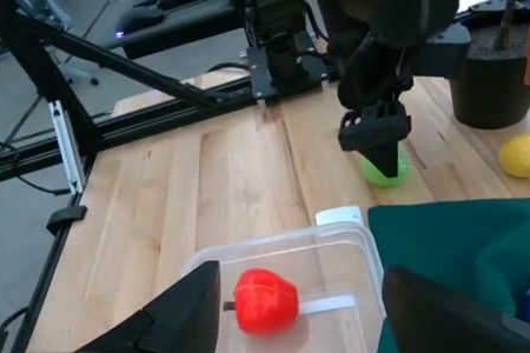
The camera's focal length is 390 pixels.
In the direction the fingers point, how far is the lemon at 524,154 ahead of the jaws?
28.1 cm.

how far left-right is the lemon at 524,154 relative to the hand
25.1 cm right.

